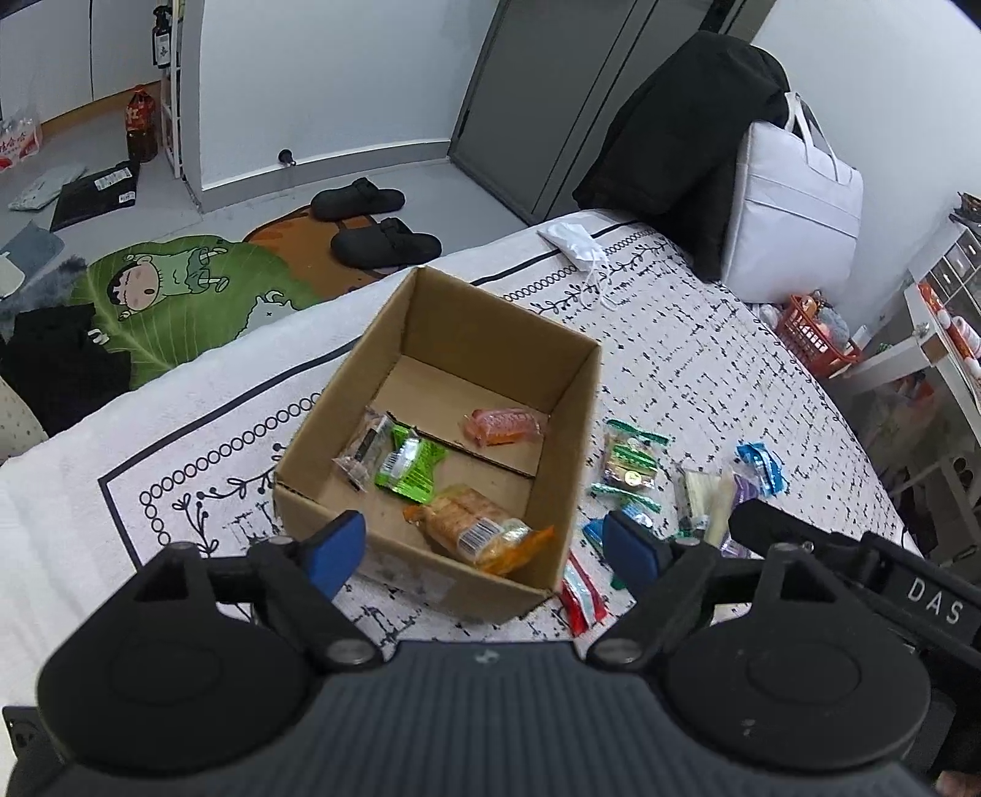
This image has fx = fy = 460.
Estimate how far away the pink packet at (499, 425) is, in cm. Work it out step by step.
Actual size ≈ 6.2 cm
Edge pixels: (463, 430), (540, 421)
Size in the image = √((540 - 463)² + (430 - 421)²) = 78 px
Depth = focal length × actual size / size in the image = 460 × 6.2 / 78 = 36.6 cm
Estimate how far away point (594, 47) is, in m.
0.931
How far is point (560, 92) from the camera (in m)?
1.084
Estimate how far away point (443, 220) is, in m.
1.273
